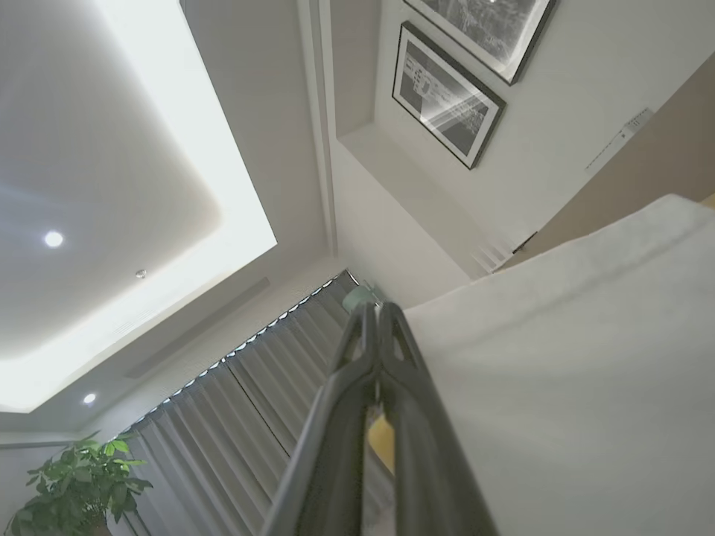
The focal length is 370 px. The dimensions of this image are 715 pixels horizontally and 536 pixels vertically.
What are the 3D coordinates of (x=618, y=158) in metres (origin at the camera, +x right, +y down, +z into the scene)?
(0.702, -0.297, 0.941)

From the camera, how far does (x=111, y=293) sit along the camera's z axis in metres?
2.547

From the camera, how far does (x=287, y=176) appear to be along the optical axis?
2683mm

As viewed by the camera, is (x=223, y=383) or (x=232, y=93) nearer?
(x=232, y=93)

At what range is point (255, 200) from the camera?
2749 mm

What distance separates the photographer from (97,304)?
2.528 m

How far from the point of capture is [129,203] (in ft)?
6.988

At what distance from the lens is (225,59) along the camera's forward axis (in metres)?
1.771

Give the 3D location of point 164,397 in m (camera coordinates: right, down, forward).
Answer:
(-1.817, 1.230, 3.429)

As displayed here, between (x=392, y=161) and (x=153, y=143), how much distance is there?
4.258 feet

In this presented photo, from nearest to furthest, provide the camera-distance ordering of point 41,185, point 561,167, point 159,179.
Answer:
point 561,167 → point 41,185 → point 159,179

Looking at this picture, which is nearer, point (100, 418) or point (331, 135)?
point (331, 135)

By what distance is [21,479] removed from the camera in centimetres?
246.9

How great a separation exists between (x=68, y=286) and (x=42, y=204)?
0.669 m

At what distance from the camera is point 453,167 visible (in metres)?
1.950

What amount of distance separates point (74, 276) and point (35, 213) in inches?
21.92

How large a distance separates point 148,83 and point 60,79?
1.086 feet

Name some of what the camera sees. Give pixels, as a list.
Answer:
- white sleeve [605,372]
